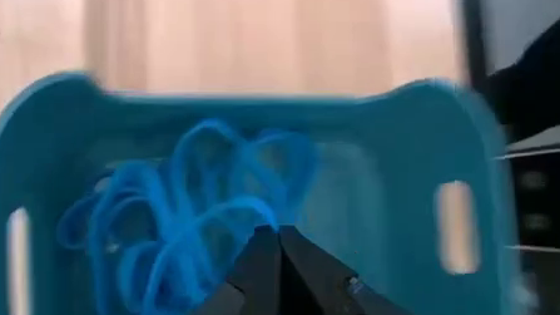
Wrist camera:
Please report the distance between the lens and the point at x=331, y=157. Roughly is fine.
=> The point at x=331, y=157 sits about 185 millimetres away.
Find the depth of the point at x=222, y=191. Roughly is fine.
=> 159 millimetres from the camera.
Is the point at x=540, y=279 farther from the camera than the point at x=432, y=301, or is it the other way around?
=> The point at x=540, y=279, by depth.
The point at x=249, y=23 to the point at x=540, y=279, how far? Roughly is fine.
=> Close to 175 millimetres.
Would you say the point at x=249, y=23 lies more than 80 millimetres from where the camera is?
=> Yes
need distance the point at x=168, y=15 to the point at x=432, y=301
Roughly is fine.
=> roughly 158 millimetres
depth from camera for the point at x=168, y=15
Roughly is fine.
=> Its depth is about 172 millimetres.
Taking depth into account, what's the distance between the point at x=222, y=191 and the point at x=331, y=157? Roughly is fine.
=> ~54 millimetres
